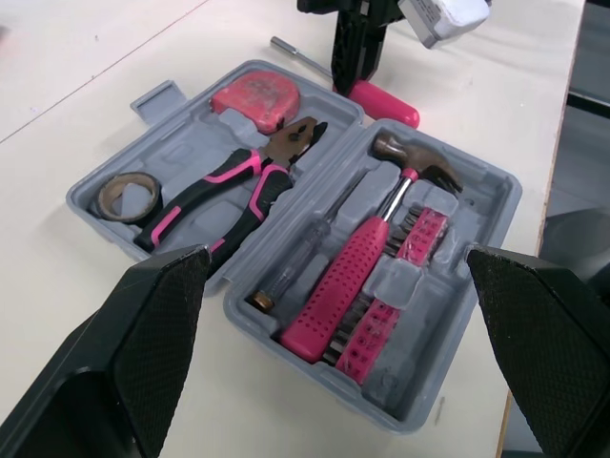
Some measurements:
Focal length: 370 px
What's the grasp width for the tape measure at (x=254, y=98), in mm? Return JSON.

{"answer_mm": 61}

Give the depth of the tape roll at (x=127, y=194) relative to the camera. Answer in mm. Return JSON.

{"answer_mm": 247}

